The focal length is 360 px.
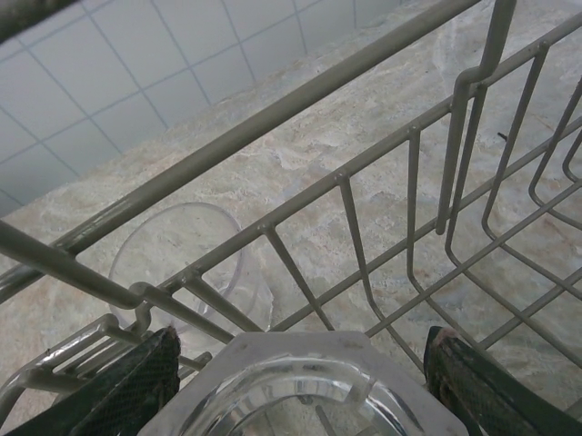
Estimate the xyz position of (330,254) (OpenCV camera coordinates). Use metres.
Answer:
(0.028, 0.029, 0.280)

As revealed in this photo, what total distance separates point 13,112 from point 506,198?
1.634 feet

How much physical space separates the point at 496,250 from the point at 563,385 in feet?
0.29

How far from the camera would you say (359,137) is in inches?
13.47

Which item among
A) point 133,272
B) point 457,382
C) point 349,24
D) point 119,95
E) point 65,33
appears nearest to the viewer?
point 457,382

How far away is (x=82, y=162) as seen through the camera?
1.520ft

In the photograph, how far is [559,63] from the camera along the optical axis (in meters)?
0.33

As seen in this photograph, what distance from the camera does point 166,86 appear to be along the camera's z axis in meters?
0.45

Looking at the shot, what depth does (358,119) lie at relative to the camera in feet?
1.17

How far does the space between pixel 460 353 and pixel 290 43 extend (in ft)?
1.60

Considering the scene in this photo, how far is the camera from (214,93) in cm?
48.1

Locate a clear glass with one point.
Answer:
(291, 401)

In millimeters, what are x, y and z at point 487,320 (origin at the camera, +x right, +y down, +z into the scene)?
(125, 66, 228)

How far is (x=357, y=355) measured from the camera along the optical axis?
0.08m

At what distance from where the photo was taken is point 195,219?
231 mm

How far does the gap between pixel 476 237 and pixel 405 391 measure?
21.7 centimetres

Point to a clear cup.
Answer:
(178, 250)

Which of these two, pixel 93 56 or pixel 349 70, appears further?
pixel 93 56

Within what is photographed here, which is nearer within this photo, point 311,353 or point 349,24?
point 311,353
